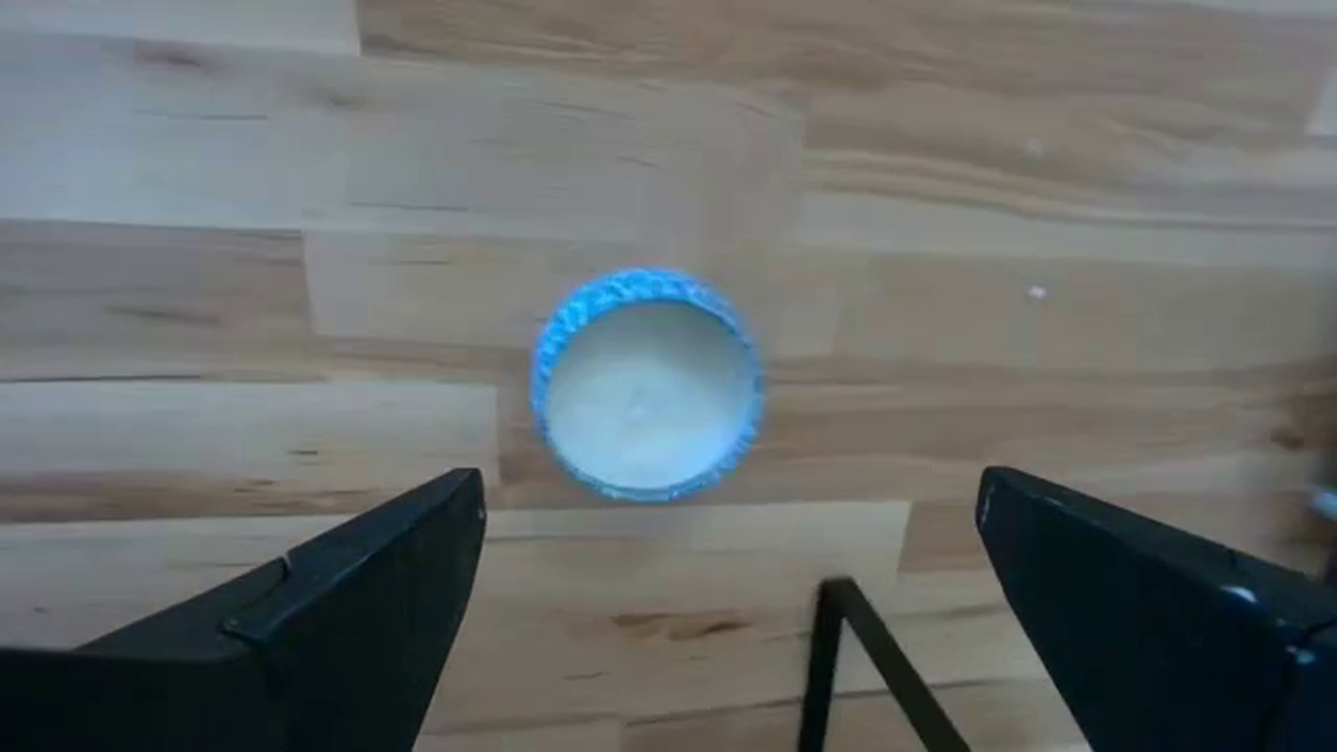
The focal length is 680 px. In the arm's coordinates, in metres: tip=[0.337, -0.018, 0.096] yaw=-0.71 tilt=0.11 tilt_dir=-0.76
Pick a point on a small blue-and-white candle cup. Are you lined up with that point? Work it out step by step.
Small blue-and-white candle cup: at (648, 389)
Where the gripper would land: (689, 342)
Error right in the image ≈ -0.011 m
Error up in the image ≈ -0.015 m
Image right, in the arm's axes = (cos(yaw), sin(yaw)) = (cos(-0.71), sin(-0.71)) = (0.758, -0.652)
Image up, in the arm's axes = (-sin(yaw), cos(yaw)) = (0.652, 0.758)
Move = error right × image right + error up × image up = -0.011 × (0.758, -0.652) + (-0.015) × (0.652, 0.758) = (-0.018, -0.004) m
Target = tip + move = (0.337, -0.018) + (-0.018, -0.004) = (0.319, -0.022) m
Length of the move = √((-0.018)² + (-0.004)²) = 0.018 m
Lined up (within 0.02 m)? 0.018 < 0.02, so yes
